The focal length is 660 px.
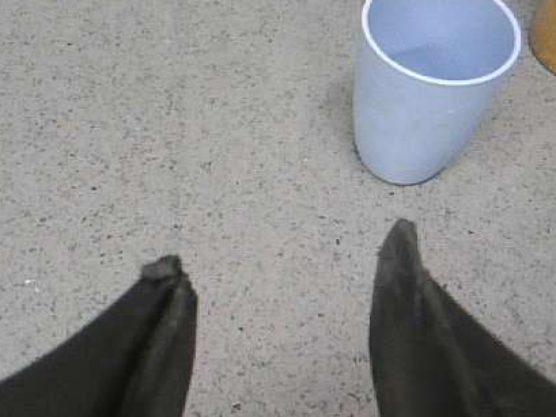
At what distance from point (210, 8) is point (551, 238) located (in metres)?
0.28

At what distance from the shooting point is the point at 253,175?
0.40 metres

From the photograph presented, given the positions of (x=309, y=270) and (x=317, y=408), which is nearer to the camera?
(x=317, y=408)

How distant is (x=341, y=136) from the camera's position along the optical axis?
1.358 ft

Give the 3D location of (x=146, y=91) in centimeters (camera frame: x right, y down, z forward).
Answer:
(-8.5, -7.5, 42.7)

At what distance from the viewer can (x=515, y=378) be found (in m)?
0.08

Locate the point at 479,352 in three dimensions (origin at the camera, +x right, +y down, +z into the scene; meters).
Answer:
(0.026, 0.019, 0.088)

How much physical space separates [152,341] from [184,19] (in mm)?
402

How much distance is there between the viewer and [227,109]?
1.385 feet

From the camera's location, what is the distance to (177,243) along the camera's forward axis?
37.0 centimetres

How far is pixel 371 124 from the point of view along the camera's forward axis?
1.157 feet

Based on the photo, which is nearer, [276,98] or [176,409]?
[176,409]

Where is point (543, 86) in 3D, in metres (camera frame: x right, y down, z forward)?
(0.180, -0.083, 0.444)

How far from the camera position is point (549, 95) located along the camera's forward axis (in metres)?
0.44

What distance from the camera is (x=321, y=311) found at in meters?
0.35

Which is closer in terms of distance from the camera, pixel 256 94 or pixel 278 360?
pixel 278 360

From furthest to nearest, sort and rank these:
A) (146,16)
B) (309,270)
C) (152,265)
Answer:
(146,16)
(309,270)
(152,265)

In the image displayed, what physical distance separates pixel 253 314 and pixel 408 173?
0.387ft

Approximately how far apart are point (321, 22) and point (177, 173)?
0.531 ft

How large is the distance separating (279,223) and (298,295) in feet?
0.15

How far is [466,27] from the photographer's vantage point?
35.0 cm

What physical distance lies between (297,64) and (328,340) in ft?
0.63

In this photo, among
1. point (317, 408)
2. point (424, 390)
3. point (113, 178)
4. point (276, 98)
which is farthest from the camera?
point (276, 98)
